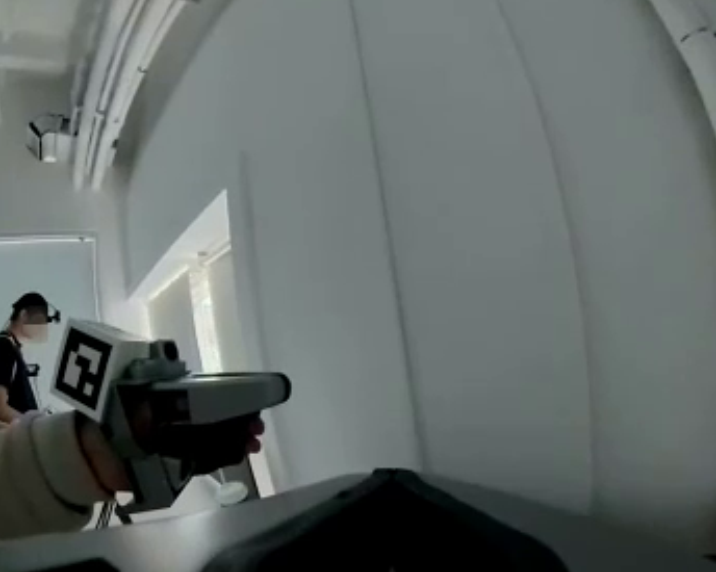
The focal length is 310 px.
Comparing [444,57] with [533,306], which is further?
[444,57]

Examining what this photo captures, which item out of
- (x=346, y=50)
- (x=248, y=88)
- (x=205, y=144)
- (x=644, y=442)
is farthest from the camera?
(x=205, y=144)

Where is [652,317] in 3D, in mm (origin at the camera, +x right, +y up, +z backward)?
(389, -35, -313)

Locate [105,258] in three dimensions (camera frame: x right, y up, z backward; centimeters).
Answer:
(-219.8, 26.6, -238.6)

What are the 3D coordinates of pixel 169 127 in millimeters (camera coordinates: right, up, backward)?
(-1098, 922, -1621)

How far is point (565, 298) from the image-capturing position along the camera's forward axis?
396mm

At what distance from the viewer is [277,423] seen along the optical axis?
2.891 feet

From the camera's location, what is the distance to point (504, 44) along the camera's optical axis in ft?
1.448

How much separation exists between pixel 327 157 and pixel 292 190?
0.143 metres

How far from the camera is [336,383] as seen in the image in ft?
2.330

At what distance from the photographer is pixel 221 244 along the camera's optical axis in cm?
148.9

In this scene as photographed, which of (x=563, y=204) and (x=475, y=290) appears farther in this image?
(x=475, y=290)

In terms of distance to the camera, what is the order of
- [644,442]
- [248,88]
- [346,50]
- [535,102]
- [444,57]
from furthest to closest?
[248,88], [346,50], [444,57], [535,102], [644,442]

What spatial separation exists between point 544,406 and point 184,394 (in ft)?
1.545

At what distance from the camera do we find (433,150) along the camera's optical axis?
1.765ft

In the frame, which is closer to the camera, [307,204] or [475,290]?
[475,290]

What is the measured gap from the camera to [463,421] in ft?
1.637

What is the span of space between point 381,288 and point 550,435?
1.313 feet

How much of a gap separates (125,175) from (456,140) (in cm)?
321.7

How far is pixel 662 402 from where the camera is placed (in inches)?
11.58

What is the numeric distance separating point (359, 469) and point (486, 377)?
40.1cm

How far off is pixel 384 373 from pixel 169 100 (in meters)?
2.110

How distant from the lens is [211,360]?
159.8 cm
